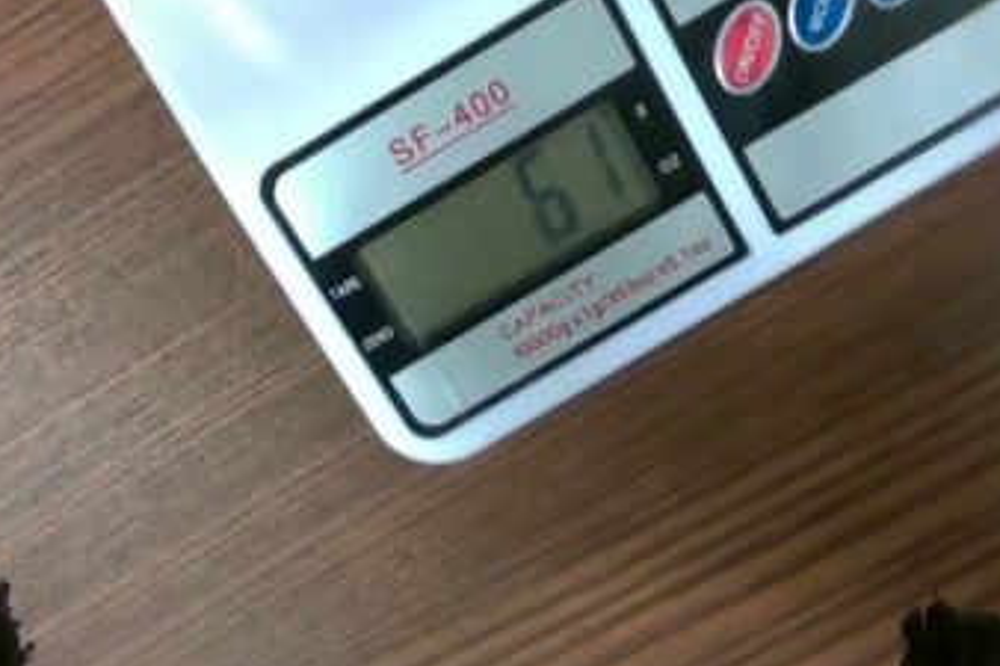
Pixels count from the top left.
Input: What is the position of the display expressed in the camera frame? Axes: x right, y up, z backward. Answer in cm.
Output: 1.1, 2.0, -16.5
